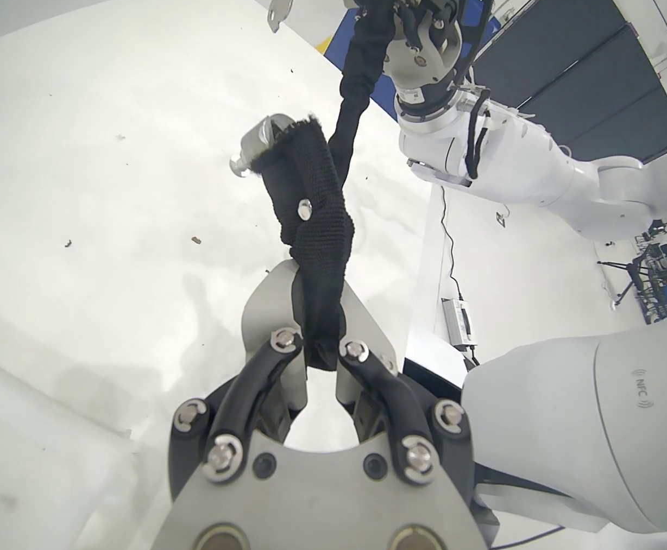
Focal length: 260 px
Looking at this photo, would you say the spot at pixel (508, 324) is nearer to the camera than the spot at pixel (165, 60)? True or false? False
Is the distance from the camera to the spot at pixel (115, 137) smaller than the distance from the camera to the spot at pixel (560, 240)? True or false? True
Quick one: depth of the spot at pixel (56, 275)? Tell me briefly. 18.5 centimeters, roughly.
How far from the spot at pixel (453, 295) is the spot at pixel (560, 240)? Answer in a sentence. I'd say 279.4 centimeters.
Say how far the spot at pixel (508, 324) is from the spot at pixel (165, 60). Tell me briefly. About 221.9 centimeters, straight-line.
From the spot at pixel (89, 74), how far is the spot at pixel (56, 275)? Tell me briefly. Around 24.3 centimeters.
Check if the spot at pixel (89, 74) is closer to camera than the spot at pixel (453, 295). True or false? True
